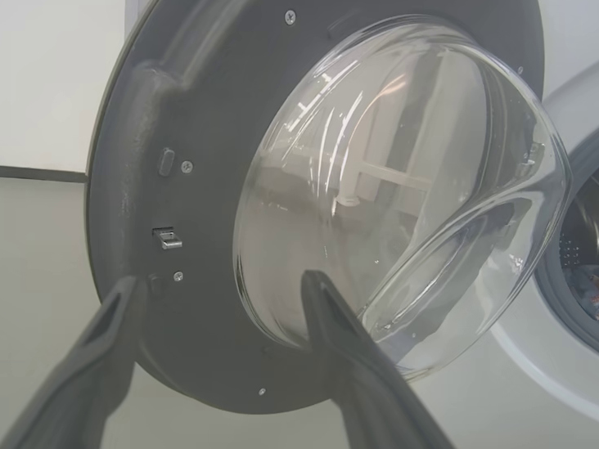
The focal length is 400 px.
- For this image, determine the depth of the point at (98, 260). Measure in m. No need to be exact. Reply in plain English.
- The camera is separated from the point at (98, 260) by 0.18 metres.
- For this image, determine the depth of the point at (497, 36). Measure in m. No need to be exact. Reply in plain English.
- The camera is separated from the point at (497, 36) by 0.32 metres.
- For this image, determine the depth of the point at (555, 182). Measure in m. No need to be exact. Reply in plain English.
- The camera is separated from the point at (555, 182) by 0.34 metres.
- For this image, determine the depth of the point at (574, 353). Measure in m. No need to be exact. Reply in plain English.
- The camera is separated from the point at (574, 353) by 0.55 metres.
